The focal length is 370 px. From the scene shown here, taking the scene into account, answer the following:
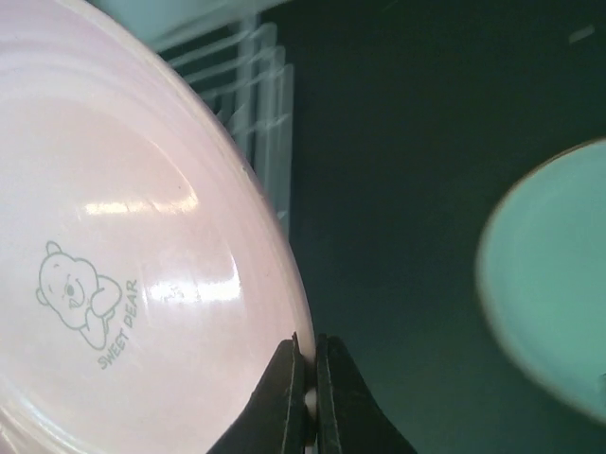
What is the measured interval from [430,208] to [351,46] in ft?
0.66

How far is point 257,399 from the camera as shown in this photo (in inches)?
2.44

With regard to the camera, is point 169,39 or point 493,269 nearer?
point 493,269

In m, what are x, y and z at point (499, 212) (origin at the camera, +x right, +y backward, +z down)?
(0.158, -0.290, -0.013)

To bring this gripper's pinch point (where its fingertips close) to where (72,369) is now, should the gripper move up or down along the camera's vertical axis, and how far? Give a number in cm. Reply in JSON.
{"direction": "down", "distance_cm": 2.2}

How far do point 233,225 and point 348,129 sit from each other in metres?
0.30

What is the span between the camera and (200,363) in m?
0.12

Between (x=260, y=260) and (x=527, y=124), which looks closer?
(x=260, y=260)

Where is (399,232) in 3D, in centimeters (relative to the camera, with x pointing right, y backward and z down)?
(9.2, -34.0, 0.4)

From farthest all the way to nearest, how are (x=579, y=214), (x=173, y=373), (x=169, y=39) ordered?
(x=169, y=39), (x=579, y=214), (x=173, y=373)

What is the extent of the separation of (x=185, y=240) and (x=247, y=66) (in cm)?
40.4

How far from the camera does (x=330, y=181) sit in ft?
1.26

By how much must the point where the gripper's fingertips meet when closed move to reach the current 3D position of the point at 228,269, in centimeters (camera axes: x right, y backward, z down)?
(-2.4, -1.8, -2.1)

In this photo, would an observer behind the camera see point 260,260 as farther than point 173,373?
No

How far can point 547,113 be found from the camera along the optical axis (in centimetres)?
29.9

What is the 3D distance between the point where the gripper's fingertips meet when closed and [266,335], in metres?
0.02

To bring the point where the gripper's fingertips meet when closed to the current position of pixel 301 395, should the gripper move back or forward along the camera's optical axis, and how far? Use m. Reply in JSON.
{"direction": "back", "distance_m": 0.027}

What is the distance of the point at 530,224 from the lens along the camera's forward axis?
0.934ft

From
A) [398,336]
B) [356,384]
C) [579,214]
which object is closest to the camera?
[356,384]

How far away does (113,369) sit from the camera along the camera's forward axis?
13.7cm

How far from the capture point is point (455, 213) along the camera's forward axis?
320 mm

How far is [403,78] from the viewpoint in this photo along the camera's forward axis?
366 mm

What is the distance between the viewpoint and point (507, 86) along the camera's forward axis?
1.042 feet

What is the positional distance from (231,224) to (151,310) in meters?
0.05

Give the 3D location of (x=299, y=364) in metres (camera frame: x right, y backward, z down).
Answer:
(0.000, -0.077, 0.028)

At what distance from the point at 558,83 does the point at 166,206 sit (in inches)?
13.06

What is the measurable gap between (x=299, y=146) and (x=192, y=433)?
1.072 ft
